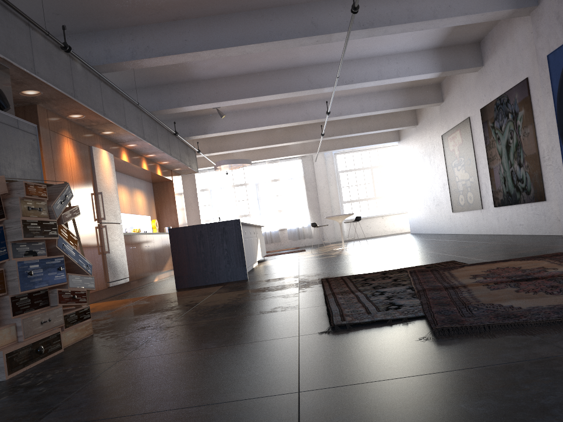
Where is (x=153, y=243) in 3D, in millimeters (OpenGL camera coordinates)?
(-2743, -692, -11203)

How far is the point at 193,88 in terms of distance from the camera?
34.8 ft

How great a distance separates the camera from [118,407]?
2.17m

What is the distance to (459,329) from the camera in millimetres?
2590

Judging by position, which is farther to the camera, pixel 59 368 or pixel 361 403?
pixel 59 368

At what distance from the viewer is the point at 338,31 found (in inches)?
301

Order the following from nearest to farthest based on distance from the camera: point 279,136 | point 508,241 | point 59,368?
point 59,368 → point 508,241 → point 279,136

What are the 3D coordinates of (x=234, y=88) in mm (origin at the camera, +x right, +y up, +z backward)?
(-947, 2488, -10593)

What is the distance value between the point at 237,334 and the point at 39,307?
59.2 inches

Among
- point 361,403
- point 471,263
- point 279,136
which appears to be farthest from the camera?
point 279,136

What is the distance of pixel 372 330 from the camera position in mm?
2964

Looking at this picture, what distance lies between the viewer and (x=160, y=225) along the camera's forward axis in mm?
13741

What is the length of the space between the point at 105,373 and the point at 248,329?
1.05 m

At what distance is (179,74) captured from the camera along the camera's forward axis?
10.1 m

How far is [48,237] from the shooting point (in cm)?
389

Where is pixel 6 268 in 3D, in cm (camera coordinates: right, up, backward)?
(-183, -38, -348)

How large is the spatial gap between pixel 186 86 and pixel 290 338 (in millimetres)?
8478

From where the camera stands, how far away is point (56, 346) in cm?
370

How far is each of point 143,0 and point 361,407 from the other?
21.8 feet

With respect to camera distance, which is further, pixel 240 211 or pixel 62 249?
pixel 240 211

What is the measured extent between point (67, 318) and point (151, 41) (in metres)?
4.96

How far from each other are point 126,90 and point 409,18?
5.90 m
